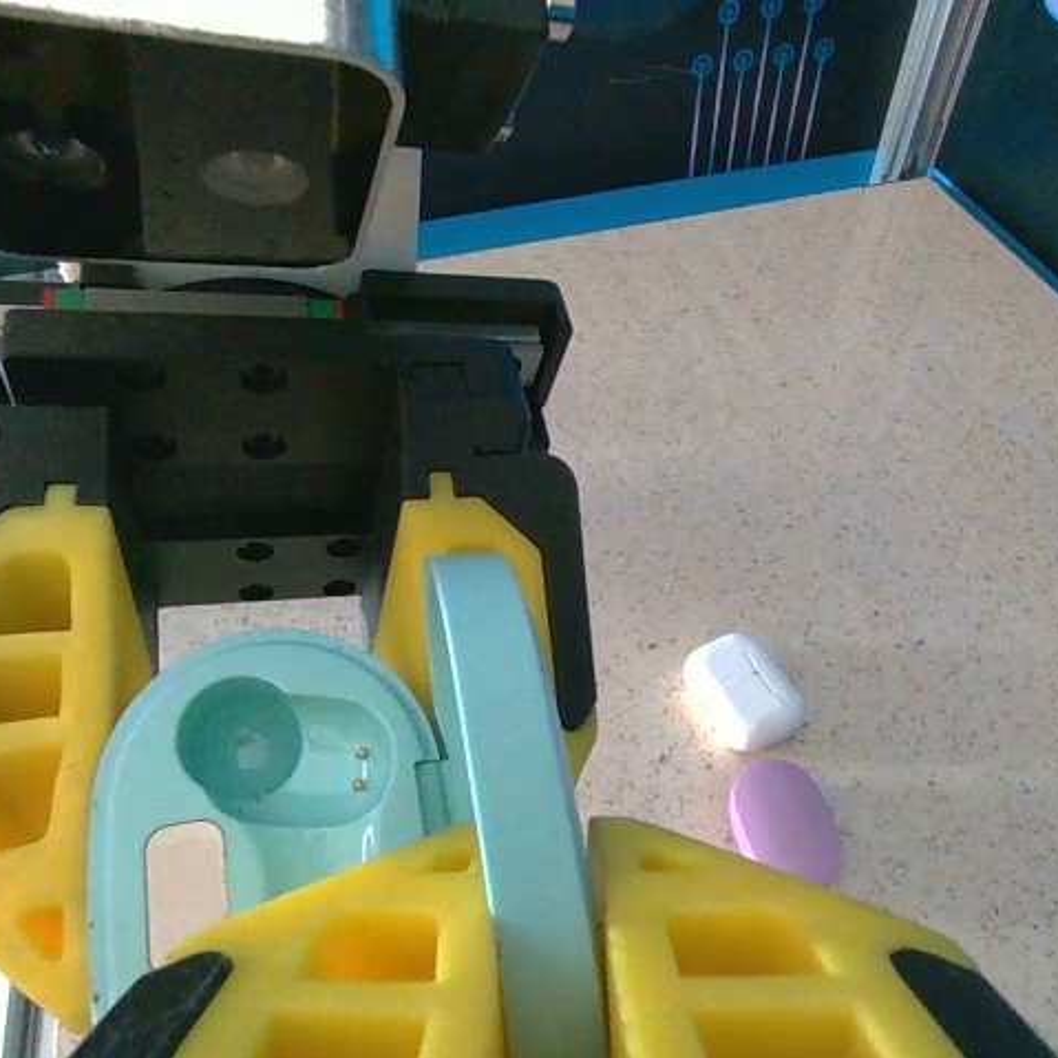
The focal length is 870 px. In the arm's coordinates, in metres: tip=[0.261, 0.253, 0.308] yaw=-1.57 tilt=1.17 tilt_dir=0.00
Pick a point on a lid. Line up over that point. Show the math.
Lid: at (506, 752)
Where the gripper would land: (555, 860)
Gap right in the picture ≈ -0.004 m
Gap up in the picture ≈ 0.000 m
Picture right, in the arm's axes = (cos(yaw), sin(yaw)) = (cos(-1.57), sin(-1.57)) = (0.001, -1.000)
Picture up, in the arm's axes = (-sin(yaw), cos(yaw)) = (1.000, 0.001)
Move = gap right × picture right + gap up × picture up = -0.004 × (0.001, -1.000) + 0.000 × (1.000, 0.001) = (0.000, 0.004) m
New position = tip + move = (0.261, 0.253) + (0.000, 0.004) = (0.261, 0.257) m
Distance to move = √(0.000² + 0.004²) = 0.004 m
Already lined up (within 0.02 m)? 0.004 < 0.02, so yes
